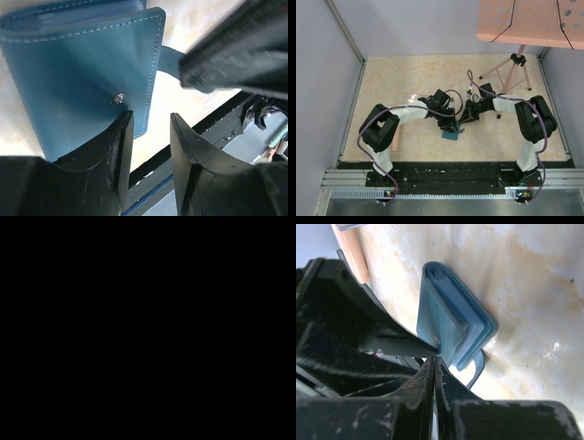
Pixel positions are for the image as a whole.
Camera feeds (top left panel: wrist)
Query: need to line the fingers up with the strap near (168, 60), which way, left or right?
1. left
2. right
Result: 2
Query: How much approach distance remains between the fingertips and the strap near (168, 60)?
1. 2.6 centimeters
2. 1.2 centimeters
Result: 1
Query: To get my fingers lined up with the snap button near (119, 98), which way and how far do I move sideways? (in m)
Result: left: 0.018 meters
